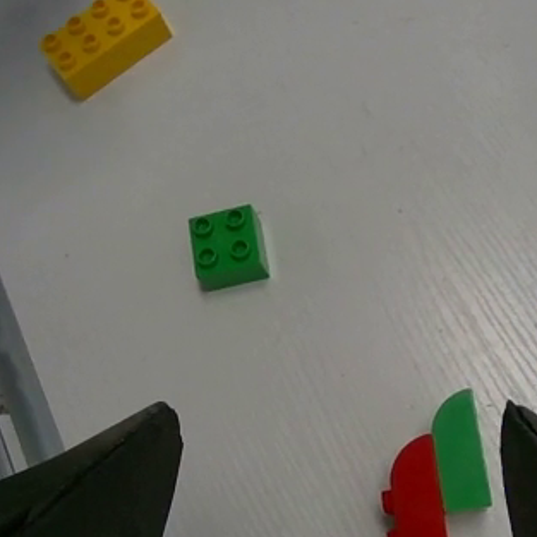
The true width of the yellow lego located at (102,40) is 38 mm.
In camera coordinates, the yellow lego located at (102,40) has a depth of 360 mm.
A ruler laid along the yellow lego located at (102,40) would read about 64 mm.
